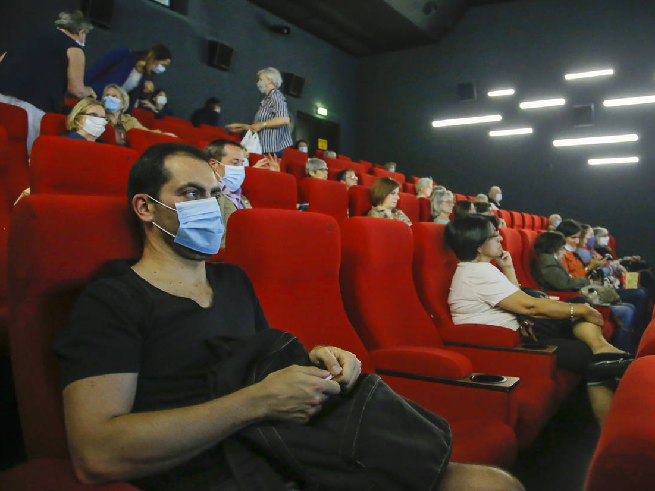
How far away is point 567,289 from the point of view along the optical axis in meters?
3.29

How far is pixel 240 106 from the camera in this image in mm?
7304

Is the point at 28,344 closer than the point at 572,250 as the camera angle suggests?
Yes

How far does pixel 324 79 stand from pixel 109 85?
20.2 feet

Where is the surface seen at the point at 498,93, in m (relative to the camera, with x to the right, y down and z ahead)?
(3.15, -2.80, 8.82)

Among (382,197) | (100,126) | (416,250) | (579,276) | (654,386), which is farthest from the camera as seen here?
(579,276)

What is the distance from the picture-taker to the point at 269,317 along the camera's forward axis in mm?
1372

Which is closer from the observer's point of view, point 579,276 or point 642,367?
point 642,367

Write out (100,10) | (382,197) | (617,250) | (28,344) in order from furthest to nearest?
(617,250) > (100,10) > (382,197) > (28,344)

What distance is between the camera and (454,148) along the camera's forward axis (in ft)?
30.6

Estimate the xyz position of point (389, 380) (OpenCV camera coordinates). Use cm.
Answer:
(21, 44, 158)

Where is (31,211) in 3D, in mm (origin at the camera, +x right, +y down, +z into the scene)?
(-571, -65, 930)

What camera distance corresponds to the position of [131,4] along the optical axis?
5.75m

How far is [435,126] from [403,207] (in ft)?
19.8

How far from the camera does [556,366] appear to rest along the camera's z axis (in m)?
2.08

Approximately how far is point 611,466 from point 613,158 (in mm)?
8885

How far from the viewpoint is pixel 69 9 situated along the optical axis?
5.18 meters

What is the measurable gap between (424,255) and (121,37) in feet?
16.9

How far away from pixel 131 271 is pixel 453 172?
892 centimetres

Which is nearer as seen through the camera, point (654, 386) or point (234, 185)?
point (654, 386)

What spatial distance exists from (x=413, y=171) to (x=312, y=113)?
2.39 meters

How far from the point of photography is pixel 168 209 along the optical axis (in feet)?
3.51

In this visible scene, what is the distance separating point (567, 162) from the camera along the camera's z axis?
833 centimetres
